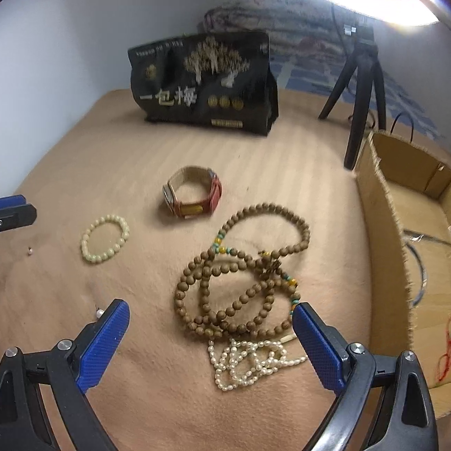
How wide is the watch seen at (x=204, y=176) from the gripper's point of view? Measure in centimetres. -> Approximately 5.6 cm.
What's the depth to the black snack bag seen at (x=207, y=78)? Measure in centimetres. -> Its depth is about 23.1 cm.
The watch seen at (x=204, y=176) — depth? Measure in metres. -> Its depth is about 0.220 m.
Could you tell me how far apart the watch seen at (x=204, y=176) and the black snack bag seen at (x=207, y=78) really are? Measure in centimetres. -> Approximately 15.3 cm.
